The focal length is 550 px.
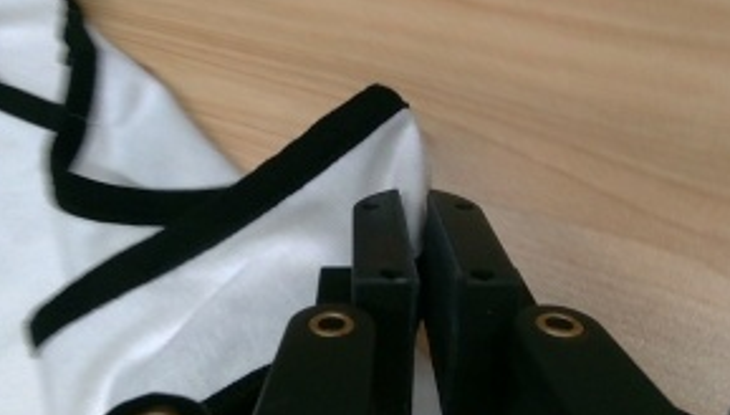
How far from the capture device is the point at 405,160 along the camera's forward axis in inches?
5.28

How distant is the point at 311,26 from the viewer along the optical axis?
17.6cm

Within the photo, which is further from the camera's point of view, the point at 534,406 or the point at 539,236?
the point at 539,236

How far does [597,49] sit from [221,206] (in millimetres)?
109

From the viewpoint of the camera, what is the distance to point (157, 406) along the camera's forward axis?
2.34 inches

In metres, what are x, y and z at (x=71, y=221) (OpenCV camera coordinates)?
(-0.087, 0.004, 0.160)

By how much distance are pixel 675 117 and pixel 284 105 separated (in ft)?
0.34

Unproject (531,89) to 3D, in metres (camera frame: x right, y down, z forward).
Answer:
(0.045, -0.032, 0.149)

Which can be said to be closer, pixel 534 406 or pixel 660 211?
pixel 534 406

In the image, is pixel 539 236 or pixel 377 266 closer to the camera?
pixel 377 266

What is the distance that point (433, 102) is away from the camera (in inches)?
6.04

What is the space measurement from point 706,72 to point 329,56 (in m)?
0.10

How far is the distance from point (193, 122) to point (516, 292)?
0.409 feet

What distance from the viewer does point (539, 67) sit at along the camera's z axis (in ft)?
0.50

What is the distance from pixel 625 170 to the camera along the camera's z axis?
0.13 metres

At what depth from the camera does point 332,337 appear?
68mm

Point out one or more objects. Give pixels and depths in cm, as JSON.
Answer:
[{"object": "strap", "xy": [327, 150], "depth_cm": 14.5}]

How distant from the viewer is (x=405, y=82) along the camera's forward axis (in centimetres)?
15.8
